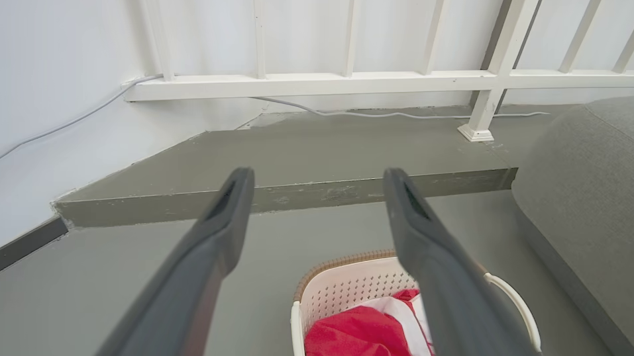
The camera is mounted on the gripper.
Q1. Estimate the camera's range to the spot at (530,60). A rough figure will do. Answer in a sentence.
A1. The distance between the lens and the spot at (530,60) is 38 in.

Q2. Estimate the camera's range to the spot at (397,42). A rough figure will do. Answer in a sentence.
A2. The distance from the camera to the spot at (397,42) comes out to 36 in.

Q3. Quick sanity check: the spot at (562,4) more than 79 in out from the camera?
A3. no

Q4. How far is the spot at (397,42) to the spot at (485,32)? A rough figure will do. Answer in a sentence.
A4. As the crow flies, the spot at (397,42) to the spot at (485,32) is 11 in.

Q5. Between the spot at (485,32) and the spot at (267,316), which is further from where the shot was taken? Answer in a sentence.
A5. As for the spot at (267,316) and the spot at (485,32), the farther away is the spot at (485,32).

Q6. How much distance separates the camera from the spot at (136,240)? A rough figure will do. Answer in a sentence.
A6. The distance from the camera to the spot at (136,240) comes out to 25 in.

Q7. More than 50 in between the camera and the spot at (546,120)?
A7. no

